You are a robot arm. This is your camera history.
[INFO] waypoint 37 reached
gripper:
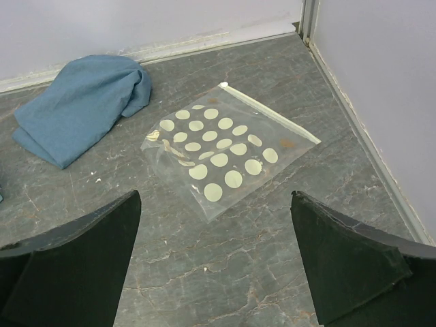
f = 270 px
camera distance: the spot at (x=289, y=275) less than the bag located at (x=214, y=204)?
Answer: yes
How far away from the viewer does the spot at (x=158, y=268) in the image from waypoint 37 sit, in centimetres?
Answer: 40cm
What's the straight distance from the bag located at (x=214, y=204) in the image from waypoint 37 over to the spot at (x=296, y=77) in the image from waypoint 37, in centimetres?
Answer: 35cm
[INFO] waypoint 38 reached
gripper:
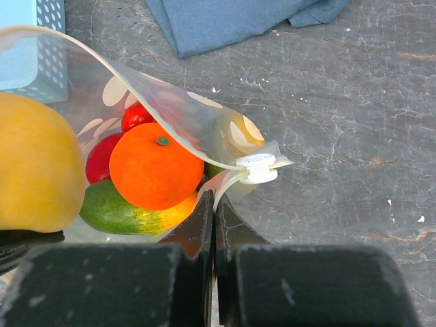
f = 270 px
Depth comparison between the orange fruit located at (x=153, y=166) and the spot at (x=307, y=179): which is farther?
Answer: the spot at (x=307, y=179)
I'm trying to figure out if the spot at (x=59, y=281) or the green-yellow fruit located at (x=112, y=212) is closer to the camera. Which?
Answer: the spot at (x=59, y=281)
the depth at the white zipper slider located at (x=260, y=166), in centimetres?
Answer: 10cm
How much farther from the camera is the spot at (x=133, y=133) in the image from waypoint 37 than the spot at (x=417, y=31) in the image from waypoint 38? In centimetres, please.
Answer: 18cm
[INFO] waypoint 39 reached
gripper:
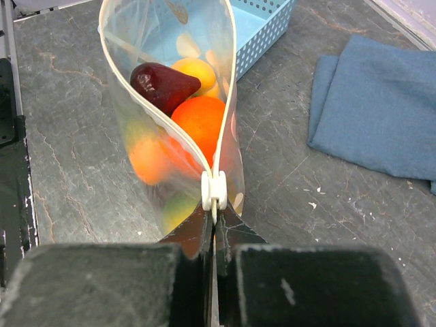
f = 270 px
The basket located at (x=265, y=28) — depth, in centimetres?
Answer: 42cm
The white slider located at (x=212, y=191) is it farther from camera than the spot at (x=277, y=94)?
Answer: no
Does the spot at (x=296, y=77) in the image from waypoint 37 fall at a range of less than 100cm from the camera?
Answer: yes
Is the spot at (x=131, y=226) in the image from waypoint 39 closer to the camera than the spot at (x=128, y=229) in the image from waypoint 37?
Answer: no
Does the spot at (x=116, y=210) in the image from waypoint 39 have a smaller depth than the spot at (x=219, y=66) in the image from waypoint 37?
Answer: yes
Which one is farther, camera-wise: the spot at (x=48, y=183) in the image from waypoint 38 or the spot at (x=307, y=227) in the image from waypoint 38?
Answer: the spot at (x=307, y=227) in the image from waypoint 38
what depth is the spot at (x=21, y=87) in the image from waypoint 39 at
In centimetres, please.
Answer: 46cm
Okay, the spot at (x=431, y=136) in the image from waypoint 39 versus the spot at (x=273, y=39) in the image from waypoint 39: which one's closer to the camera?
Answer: the spot at (x=431, y=136) in the image from waypoint 39
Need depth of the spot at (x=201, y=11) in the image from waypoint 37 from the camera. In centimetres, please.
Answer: 67cm
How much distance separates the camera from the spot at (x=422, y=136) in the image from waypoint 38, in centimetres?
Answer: 37cm
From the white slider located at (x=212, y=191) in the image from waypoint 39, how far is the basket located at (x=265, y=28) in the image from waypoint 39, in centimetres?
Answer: 39cm
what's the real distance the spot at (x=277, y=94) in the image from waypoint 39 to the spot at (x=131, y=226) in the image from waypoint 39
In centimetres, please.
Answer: 31cm
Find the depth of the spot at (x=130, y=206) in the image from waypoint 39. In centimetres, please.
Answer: 36cm
